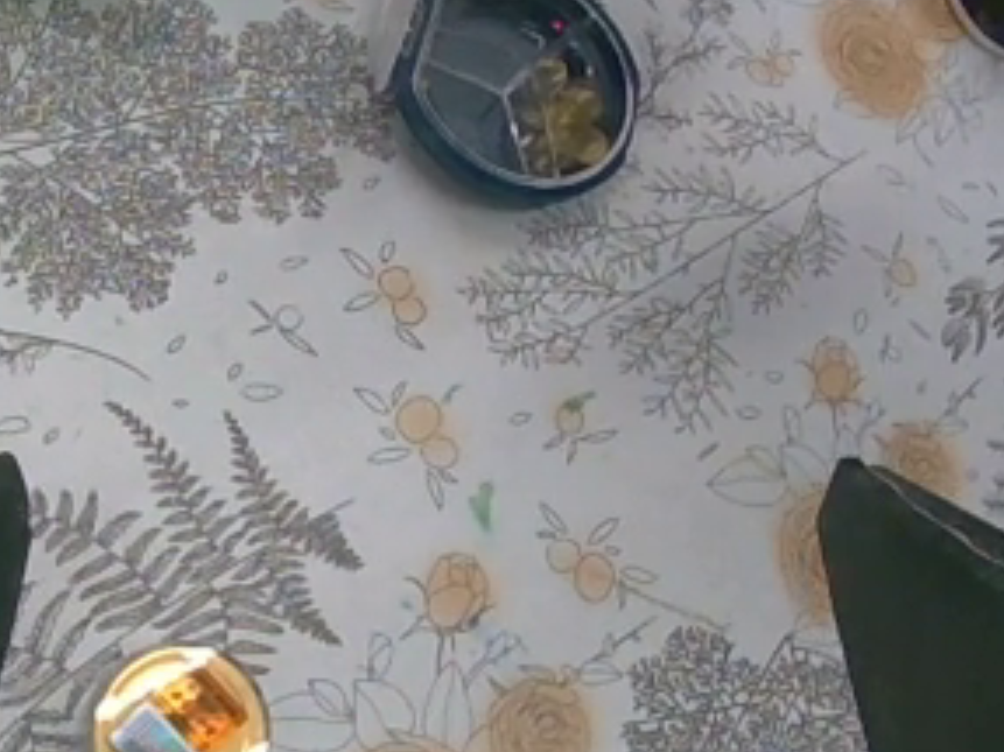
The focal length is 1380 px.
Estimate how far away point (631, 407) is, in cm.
37.3
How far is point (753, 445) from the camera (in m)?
0.384
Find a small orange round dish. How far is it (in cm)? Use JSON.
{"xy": [180, 725], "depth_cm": 28.9}
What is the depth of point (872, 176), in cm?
43.5
